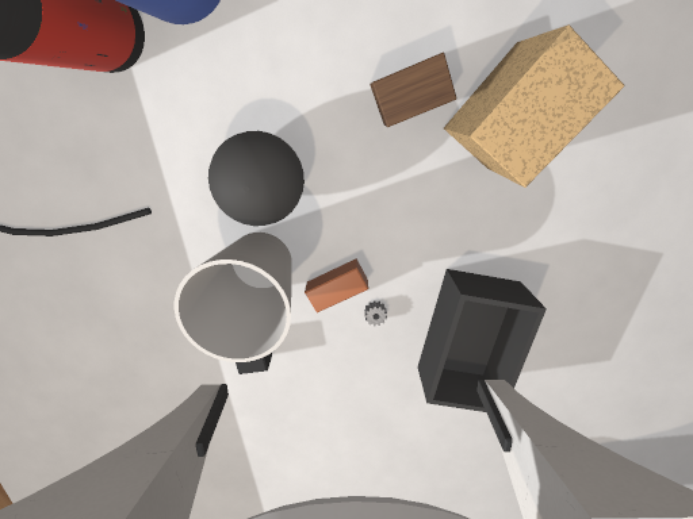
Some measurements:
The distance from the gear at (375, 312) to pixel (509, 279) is 128 millimetres.
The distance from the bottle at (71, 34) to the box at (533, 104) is 273 millimetres.
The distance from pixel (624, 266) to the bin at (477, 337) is 147 millimetres.
